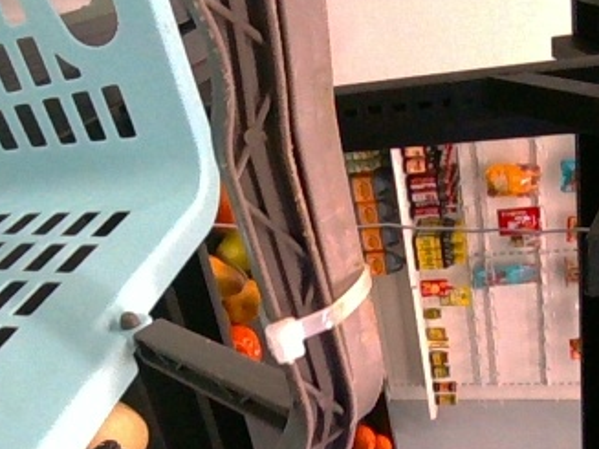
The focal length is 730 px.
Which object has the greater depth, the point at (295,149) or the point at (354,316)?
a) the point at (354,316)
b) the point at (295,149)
a
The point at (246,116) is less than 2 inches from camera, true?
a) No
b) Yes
a
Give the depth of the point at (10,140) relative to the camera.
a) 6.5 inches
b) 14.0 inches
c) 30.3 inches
b
